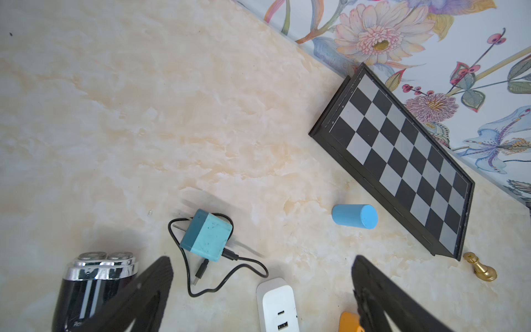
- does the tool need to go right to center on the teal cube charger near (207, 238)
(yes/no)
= No.
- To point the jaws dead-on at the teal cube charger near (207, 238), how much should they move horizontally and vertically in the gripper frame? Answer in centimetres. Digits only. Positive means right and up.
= [-6.1, -7.4]
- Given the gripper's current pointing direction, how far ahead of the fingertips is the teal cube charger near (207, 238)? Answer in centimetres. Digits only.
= 8.4
